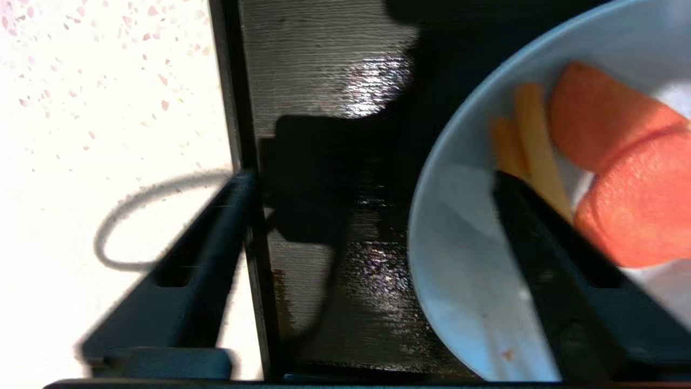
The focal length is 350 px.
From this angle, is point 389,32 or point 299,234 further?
point 299,234

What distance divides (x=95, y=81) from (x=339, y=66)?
11.1 cm

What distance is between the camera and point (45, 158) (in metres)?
0.173

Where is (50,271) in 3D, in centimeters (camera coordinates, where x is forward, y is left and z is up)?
(20.0, 17.0, -4.1)

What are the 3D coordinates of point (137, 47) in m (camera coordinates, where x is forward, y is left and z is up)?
(0.148, 0.089, 0.065)

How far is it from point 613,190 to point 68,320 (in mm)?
288

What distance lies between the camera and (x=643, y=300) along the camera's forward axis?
7.5cm

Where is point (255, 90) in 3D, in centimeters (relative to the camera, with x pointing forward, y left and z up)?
(14.4, 3.8, 4.5)

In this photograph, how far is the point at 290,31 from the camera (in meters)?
0.134

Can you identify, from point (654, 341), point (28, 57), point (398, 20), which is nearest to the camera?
point (654, 341)

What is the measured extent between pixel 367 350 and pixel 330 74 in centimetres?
13.6

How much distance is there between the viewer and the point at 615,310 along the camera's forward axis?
0.074 meters

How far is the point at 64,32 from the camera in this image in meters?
0.150

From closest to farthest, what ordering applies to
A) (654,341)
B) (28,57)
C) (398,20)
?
(654,341), (398,20), (28,57)

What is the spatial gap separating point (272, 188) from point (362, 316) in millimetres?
78

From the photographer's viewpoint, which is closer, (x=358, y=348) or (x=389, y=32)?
(x=389, y=32)

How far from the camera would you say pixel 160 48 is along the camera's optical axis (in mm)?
147

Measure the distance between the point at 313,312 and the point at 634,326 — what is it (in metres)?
0.136

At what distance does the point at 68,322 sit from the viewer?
0.700ft

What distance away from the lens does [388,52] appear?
0.433ft

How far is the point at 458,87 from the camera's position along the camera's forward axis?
133 mm

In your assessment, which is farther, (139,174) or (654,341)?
(139,174)

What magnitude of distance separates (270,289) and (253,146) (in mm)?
72
